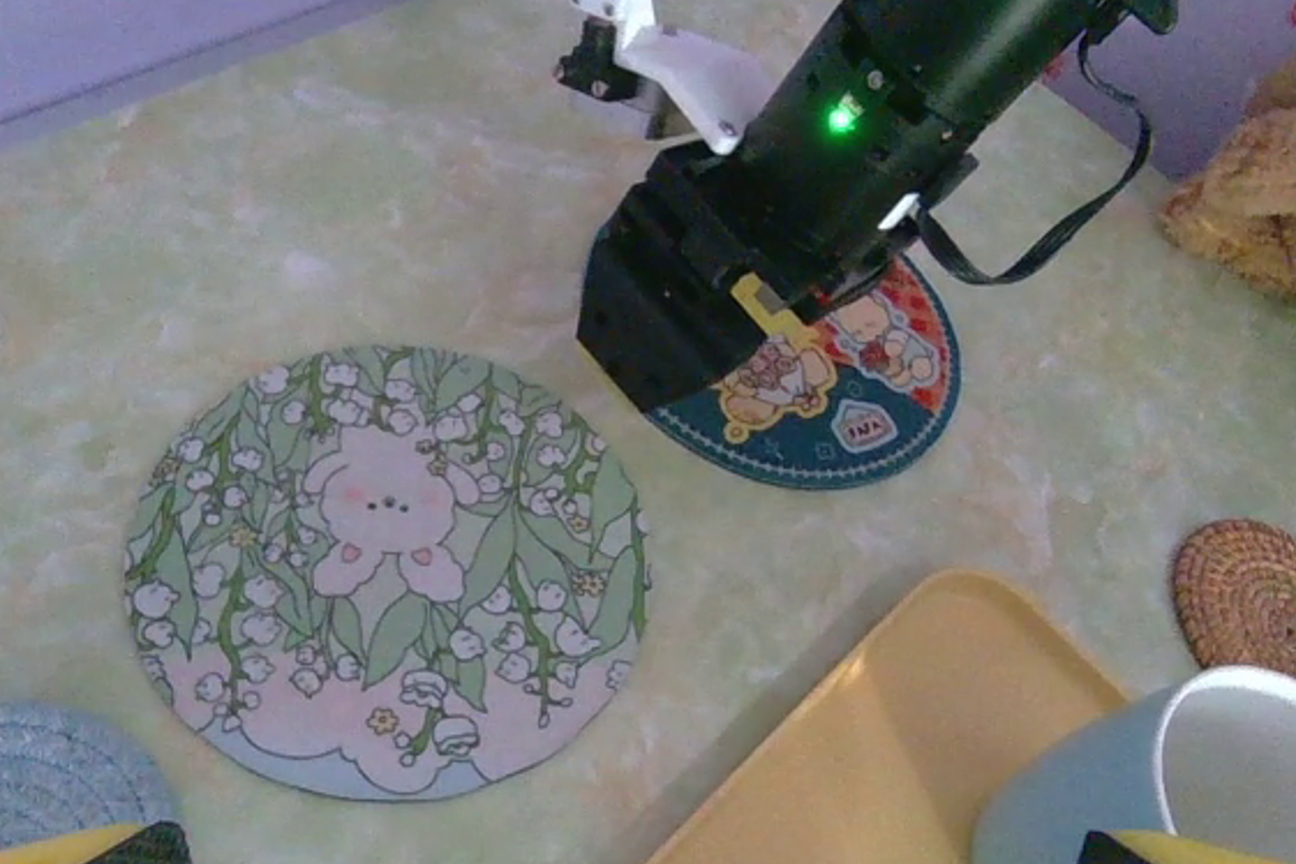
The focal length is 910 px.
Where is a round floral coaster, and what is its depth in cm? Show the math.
Pixel: (389, 574)
Edge pixels: (125, 572), (648, 572)
Apparent span = 648 - 125 = 523 px
True span ~ 17.9 cm
Depth = focal length * true span / apparent span = 910 * 17.9 / 523 = 31.1 cm
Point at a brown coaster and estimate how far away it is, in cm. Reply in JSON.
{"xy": [1267, 601], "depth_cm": 40.1}
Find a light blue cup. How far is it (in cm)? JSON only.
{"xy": [1234, 758], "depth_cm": 27.3}
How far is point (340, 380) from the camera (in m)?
0.35
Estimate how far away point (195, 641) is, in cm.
29.2
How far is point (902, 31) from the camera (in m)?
0.24
